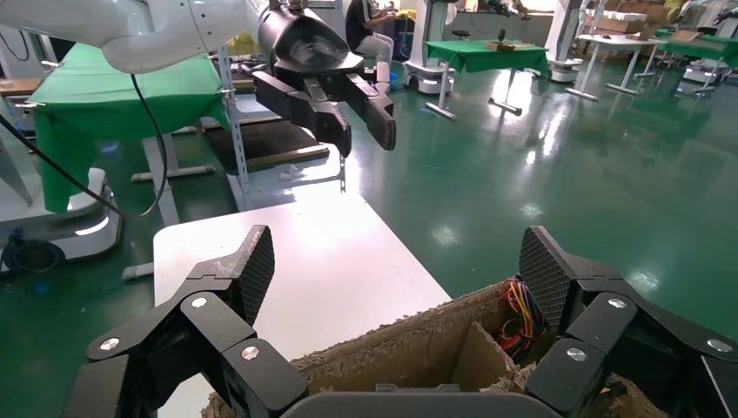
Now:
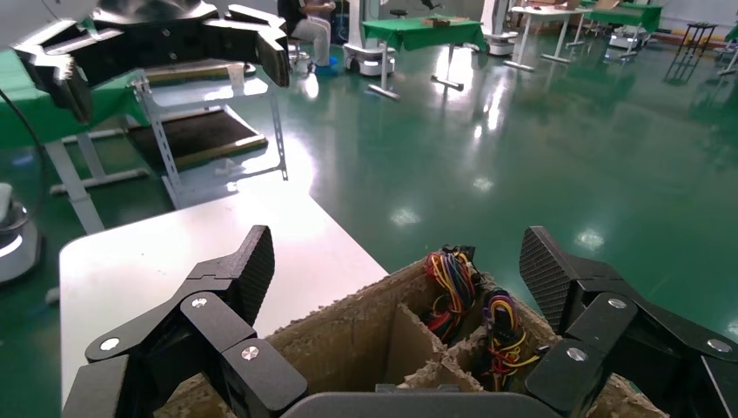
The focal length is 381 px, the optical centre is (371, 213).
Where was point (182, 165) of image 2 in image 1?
[251, 167]
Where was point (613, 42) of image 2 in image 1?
[687, 75]
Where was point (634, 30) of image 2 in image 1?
[713, 64]
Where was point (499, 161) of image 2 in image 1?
[553, 190]
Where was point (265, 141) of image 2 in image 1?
[326, 151]
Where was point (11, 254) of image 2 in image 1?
[99, 232]
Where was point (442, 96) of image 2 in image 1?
[498, 119]
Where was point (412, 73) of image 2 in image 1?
[469, 94]
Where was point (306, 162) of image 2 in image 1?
[360, 173]
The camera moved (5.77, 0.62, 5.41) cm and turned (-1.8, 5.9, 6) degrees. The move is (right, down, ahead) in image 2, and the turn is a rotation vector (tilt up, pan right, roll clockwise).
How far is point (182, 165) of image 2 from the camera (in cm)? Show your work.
Match in image 1: (251, 167)
Lens distortion: small
Corrected for the turn = (251, 167) rotated by (1.8, -5.9, -6) degrees = (201, 168)
Disparity in x = 201 - 182 = 19 px
Pixels from centre = 201 - 371 = -170 px
Depth = (focal length · move right - pixels from centre · move ahead) / disparity = (381 · 5.77 - (-170) · 5.41) / 19 = (2198.37 - (-919.7)) / 19 = 3118.07 / 19 = 164.1 cm
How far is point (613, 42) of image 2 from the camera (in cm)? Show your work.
Match in image 1: (687, 75)
Lens distortion: small
Corrected for the turn = (687, 75) rotated by (1.8, -5.9, -6) degrees = (614, 43)
Disparity in x = 614 - 613 = 1 px, too small to triangulate
Estimated depth ≈ 584.2 cm
